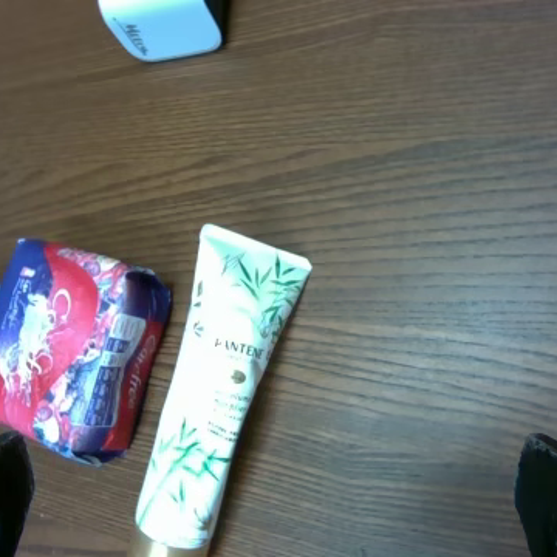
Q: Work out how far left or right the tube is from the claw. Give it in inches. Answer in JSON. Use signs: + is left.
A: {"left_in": 0.6}
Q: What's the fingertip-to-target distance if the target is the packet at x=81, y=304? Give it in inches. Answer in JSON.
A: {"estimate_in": 10.0}
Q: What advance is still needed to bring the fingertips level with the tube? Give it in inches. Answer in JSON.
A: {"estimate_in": 8.1}
